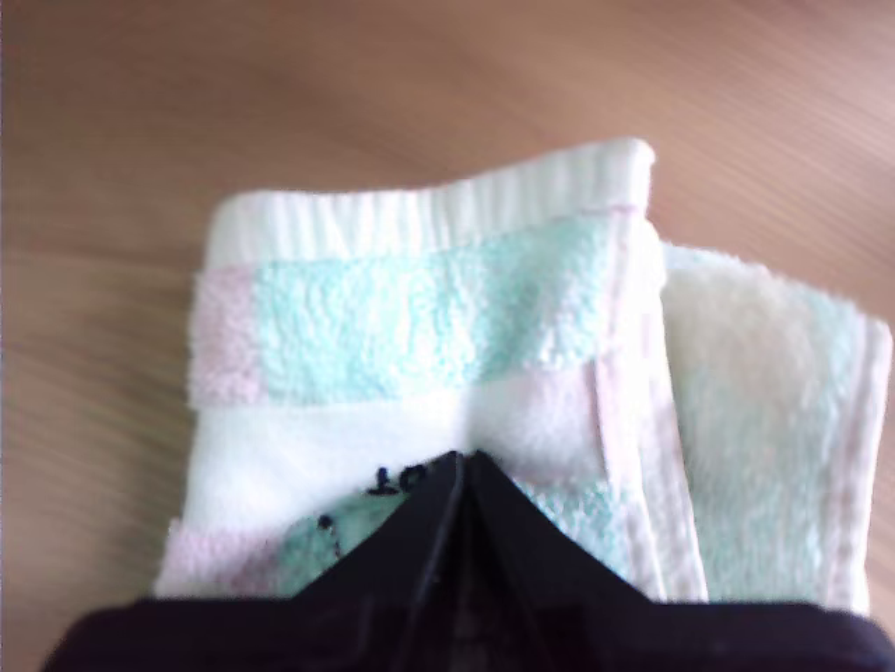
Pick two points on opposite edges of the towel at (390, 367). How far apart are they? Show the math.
Real size ~ 10.0 cm
Edges: (192, 367), (667, 369)
Size in the image = sqrt((667 - 192)**2 + (369 - 367)**2) = 475 px
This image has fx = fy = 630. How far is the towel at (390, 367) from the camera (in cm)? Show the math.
Distance = focal length * real size / size in the image = 630 * 10.0 / 475 = 13.3 cm
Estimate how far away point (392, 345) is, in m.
0.132
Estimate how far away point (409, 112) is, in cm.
15.0
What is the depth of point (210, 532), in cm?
12.6
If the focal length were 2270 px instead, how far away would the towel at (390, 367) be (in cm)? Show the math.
Distance = focal length * real size / size in the image = 2270 * 10.0 / 475 = 47.8 cm
